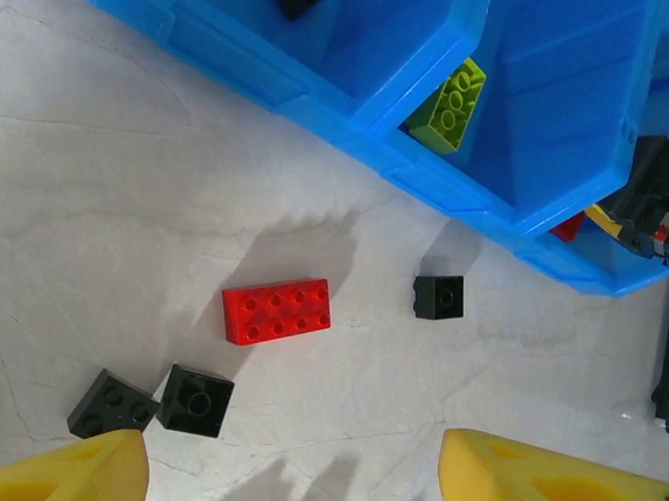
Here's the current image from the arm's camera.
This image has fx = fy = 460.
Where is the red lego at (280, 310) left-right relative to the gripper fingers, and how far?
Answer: Left 0.5 cm.
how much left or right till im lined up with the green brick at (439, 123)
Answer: Right 10.1 cm.
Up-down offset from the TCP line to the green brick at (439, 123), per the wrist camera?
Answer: Up 3.4 cm.
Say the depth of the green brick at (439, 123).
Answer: 30.7 cm.
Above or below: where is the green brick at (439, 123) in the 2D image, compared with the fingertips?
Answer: Above.
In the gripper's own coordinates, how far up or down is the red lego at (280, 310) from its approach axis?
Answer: Down 6.2 cm.
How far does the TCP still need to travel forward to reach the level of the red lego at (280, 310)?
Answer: 16.9 cm.
